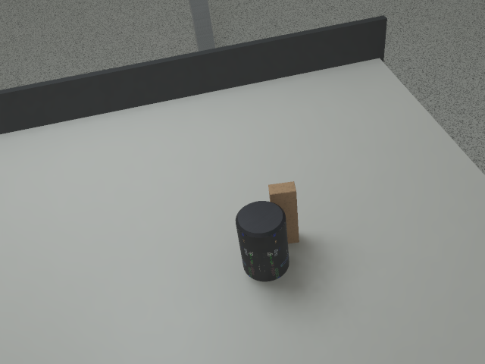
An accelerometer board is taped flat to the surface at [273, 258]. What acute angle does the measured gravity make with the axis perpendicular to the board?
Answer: Roughly 90°
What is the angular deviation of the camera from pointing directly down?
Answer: Roughly 49°
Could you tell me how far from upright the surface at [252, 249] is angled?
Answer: Roughly 0°
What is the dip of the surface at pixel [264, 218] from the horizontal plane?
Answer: Roughly 0°
